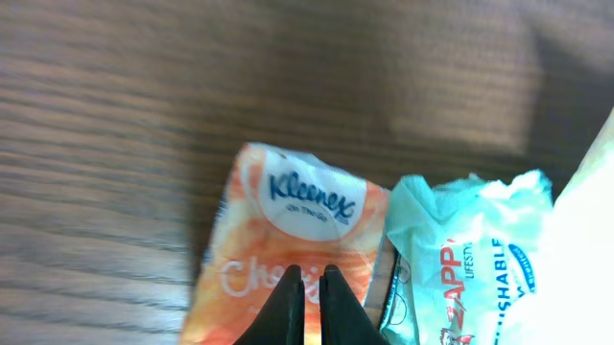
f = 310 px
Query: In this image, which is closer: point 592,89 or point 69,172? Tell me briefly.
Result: Point 69,172 is closer.
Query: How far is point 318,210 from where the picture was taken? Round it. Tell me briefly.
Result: Somewhere near 10 centimeters.
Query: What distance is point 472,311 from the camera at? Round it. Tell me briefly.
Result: Roughly 10 centimeters from the viewpoint.
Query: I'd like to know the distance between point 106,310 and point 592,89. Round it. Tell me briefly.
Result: They're about 24 centimeters apart.
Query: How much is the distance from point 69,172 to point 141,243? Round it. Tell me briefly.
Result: The distance is about 4 centimeters.
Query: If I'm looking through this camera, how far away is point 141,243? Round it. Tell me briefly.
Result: It's roughly 12 centimeters from the lens.
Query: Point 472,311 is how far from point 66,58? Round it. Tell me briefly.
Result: It's about 16 centimeters.
